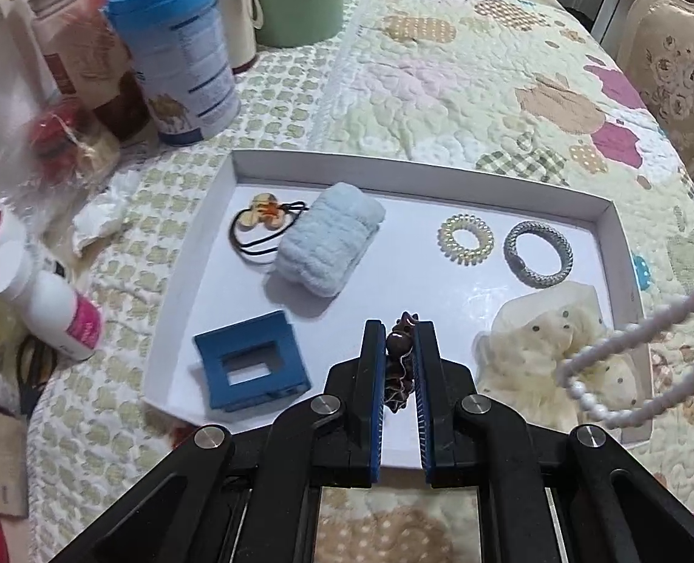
(1) Guess how far the point at (683, 48) is from the lens. Report lengths in cm. Digits only.
Solution: 44.4
(2) Is the point at (431, 80) more in the foreground than the point at (577, 193)? (yes/no)
Solution: no
(3) From where this photo was taken, how far away is the point at (211, 320)? Report lengths in cm. Digits only.
Solution: 26.2
